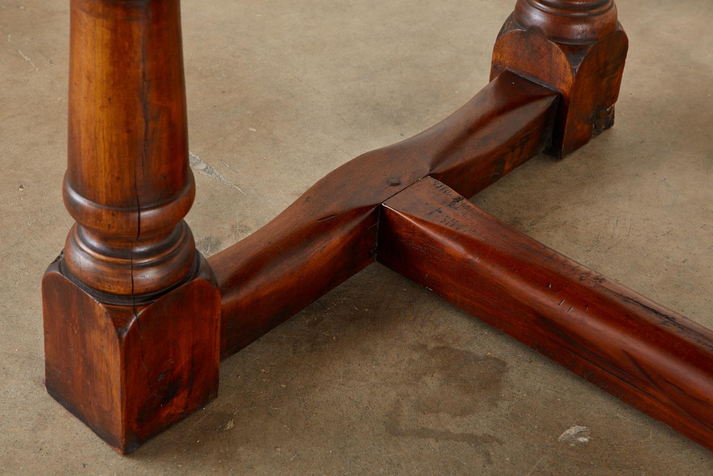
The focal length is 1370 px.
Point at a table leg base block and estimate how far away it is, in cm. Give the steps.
Pixel: (130, 355)
Endpoints: (45, 354), (219, 357)
Apparent size = sqrt((219 - 45)^2 + (357 - 354)^2) = 174 px
Real size ≈ 14.0 cm
Depth = focal length * real size / apparent size = 1370 * 14.0 / 174 = 110.2 cm
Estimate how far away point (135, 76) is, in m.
0.973
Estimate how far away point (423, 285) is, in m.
1.298
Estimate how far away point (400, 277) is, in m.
1.330
